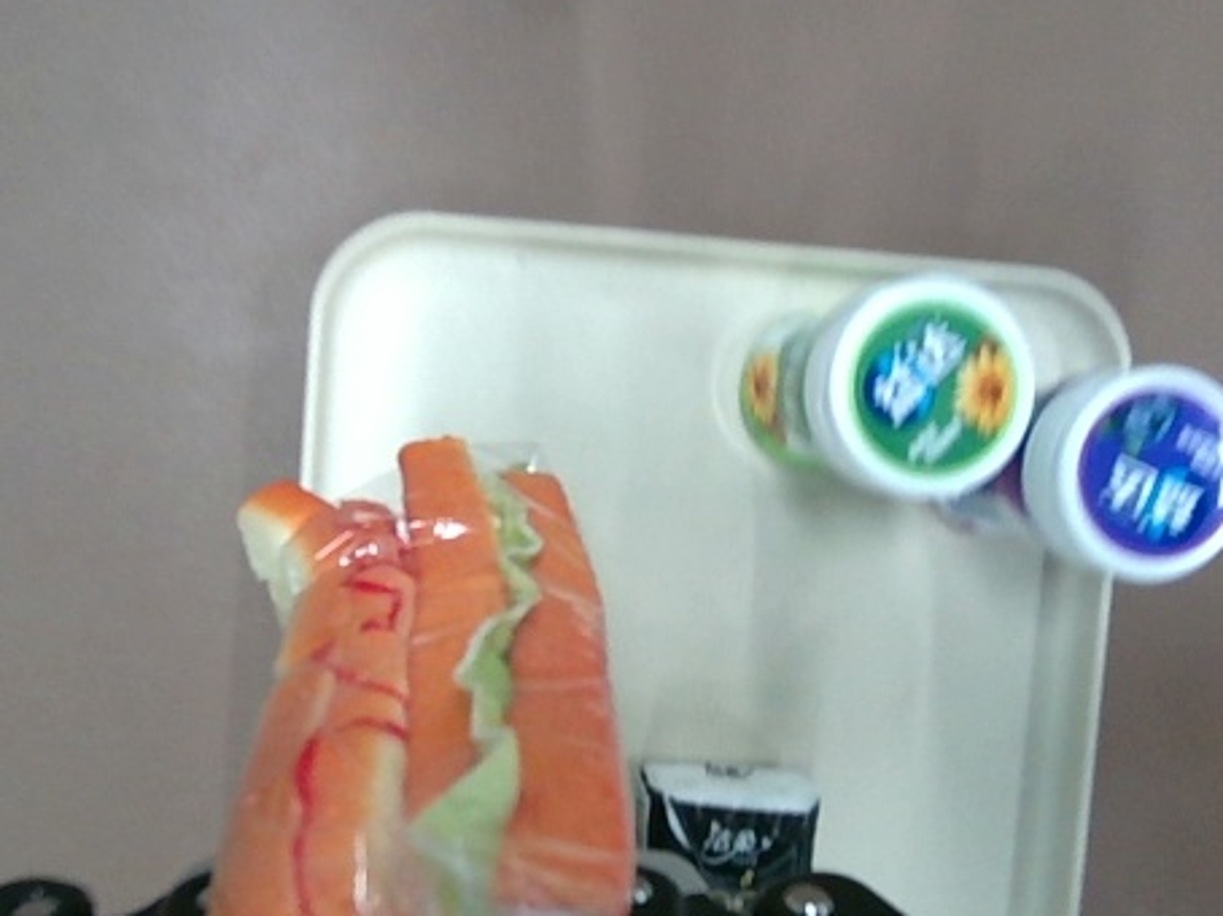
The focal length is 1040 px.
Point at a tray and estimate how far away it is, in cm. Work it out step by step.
Location: (806, 623)
Endpoints: (358, 235), (1097, 705)
Span in pixels = sqrt((1097 - 358)^2 + (705 - 235)^2) = 876 px
Actual span: about 28.6 cm
Distance from the camera = focal length * actual span / span in pixels = 1040 * 28.6 / 876 = 34.0 cm
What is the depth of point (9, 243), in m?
0.31
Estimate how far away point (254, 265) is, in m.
0.32
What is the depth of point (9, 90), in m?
0.31
